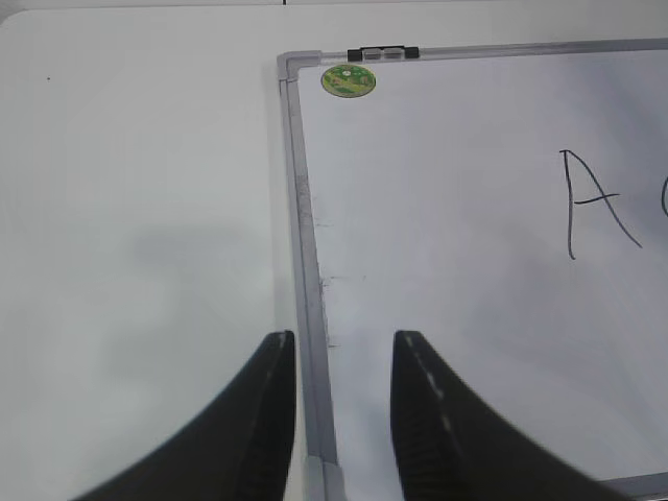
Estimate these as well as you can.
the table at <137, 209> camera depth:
0.414 m
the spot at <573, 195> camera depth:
0.427 m
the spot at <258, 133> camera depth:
0.472 m
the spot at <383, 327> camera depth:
0.349 m
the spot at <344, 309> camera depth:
0.357 m
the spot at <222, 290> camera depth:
0.368 m
